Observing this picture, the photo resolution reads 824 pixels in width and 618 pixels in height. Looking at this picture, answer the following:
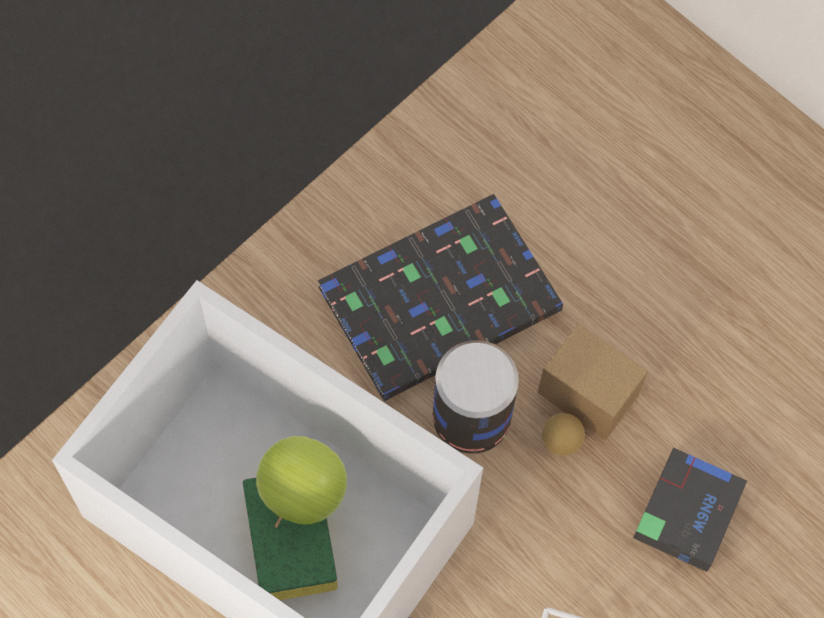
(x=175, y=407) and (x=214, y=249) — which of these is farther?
(x=214, y=249)

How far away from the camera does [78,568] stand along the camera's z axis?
164.9 centimetres

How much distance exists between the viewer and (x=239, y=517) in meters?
1.666

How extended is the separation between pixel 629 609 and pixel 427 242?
40.3cm

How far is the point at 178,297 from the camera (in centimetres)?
244.1

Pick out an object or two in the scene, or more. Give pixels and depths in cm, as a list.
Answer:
- ball [563,434]: 166.5 cm
- can [474,396]: 160.2 cm

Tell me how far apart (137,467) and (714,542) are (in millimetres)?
537

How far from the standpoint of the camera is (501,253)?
5.772ft

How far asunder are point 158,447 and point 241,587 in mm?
259

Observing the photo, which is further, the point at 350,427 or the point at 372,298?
the point at 372,298

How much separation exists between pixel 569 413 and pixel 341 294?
246 mm

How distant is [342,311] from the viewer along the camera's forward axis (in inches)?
68.24

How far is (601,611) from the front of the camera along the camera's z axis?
1641 mm

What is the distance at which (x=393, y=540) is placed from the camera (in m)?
1.661

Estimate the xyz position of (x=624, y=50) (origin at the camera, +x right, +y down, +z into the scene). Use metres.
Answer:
(0.219, -0.268, 1.869)

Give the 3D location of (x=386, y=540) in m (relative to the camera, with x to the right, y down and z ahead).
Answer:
(-0.023, 0.213, 1.660)

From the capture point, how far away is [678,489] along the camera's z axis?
165.9cm

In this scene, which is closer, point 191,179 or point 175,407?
point 175,407
